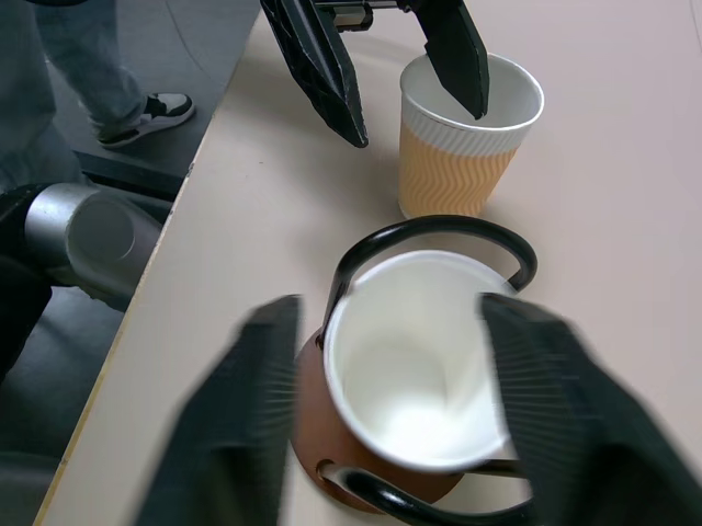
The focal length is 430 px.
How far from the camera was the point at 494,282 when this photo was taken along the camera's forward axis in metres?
0.160

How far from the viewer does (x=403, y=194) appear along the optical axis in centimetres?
26.3

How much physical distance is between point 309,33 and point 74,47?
110.6cm

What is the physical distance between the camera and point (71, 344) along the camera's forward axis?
3.281 feet

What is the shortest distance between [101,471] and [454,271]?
0.187 metres

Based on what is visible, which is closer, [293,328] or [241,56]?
[293,328]

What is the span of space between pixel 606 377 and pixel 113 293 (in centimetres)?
44.4

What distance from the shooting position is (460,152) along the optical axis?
210 mm

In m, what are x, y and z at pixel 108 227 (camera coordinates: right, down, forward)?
(-0.219, -0.038, 0.398)

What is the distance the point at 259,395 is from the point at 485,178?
0.633 ft

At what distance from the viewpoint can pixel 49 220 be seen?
360 millimetres

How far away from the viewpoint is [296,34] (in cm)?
16.2

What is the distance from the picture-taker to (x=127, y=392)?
0.719 ft

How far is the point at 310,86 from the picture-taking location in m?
0.169

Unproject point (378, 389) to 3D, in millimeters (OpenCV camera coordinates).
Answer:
(17, 62, 223)

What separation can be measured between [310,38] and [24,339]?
34.5 cm

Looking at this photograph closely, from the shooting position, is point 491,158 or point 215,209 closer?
point 491,158

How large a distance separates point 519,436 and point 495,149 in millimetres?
162

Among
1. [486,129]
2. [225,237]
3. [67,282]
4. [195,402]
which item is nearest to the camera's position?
[195,402]

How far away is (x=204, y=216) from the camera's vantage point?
10.47 inches

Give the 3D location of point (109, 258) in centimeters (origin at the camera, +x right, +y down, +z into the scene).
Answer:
(-22.0, -1.0, 40.2)

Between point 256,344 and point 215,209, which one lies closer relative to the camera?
point 256,344

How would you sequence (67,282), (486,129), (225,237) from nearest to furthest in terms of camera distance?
(486,129) → (225,237) → (67,282)
